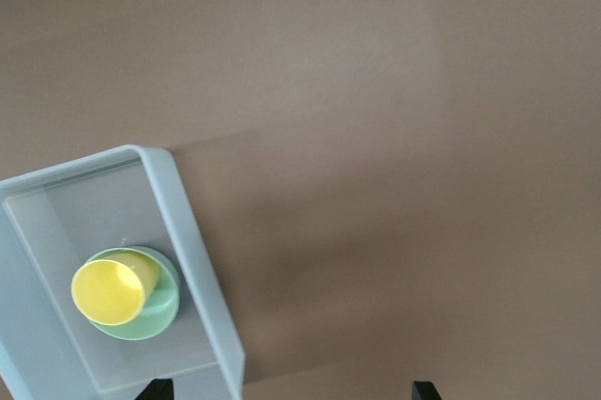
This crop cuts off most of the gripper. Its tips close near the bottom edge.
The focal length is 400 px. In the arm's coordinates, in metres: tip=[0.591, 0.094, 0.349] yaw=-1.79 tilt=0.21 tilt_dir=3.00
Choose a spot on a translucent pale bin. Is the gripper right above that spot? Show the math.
Translucent pale bin: at (208, 303)
Where the gripper would land: (306, 200)
Error right in the image ≈ -0.110 m
Error up in the image ≈ -0.094 m
Image right, in the arm's axes = (cos(yaw), sin(yaw)) = (cos(-1.79), sin(-1.79)) = (-0.217, -0.976)
Image up, in the arm's axes = (-sin(yaw), cos(yaw)) = (0.976, -0.217)
Move = error right × image right + error up × image up = -0.110 × (-0.217, -0.976) + (-0.094) × (0.976, -0.217) = (-0.068, 0.128) m
Target = tip + move = (0.591, 0.094) + (-0.068, 0.128) = (0.523, 0.222) m
Distance to move = √((-0.068)² + 0.128²) = 0.145 m
Lined up (within 0.02 m)? 0.145 ≥ 0.02, so no
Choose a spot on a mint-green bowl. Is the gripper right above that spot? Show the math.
Mint-green bowl: at (156, 313)
Where the gripper would land: (306, 200)
Error right in the image ≈ -0.186 m
Error up in the image ≈ -0.123 m
Image right, in the arm's axes = (cos(yaw), sin(yaw)) = (cos(-1.79), sin(-1.79)) = (-0.217, -0.976)
Image up, in the arm's axes = (-sin(yaw), cos(yaw)) = (0.976, -0.217)
Move = error right × image right + error up × image up = -0.186 × (-0.217, -0.976) + (-0.123) × (0.976, -0.217) = (-0.080, 0.208) m
Target = tip + move = (0.591, 0.094) + (-0.080, 0.208) = (0.511, 0.302) m
Distance to move = √((-0.080)² + 0.208²) = 0.223 m
Lined up (within 0.02 m)? 0.223 ≥ 0.02, so no
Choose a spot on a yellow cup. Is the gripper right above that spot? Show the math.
Yellow cup: at (109, 291)
Where the gripper would land: (306, 200)
Error right in the image ≈ -0.215 m
Error up in the image ≈ -0.075 m
Image right, in the arm's axes = (cos(yaw), sin(yaw)) = (cos(-1.79), sin(-1.79)) = (-0.217, -0.976)
Image up, in the arm's axes = (-sin(yaw), cos(yaw)) = (0.976, -0.217)
Move = error right × image right + error up × image up = -0.215 × (-0.217, -0.976) + (-0.075) × (0.976, -0.217) = (-0.027, 0.226) m
Target = tip + move = (0.591, 0.094) + (-0.027, 0.226) = (0.564, 0.320) m
Distance to move = √((-0.027)² + 0.226²) = 0.228 m
Lined up (within 0.02 m)? 0.228 ≥ 0.02, so no
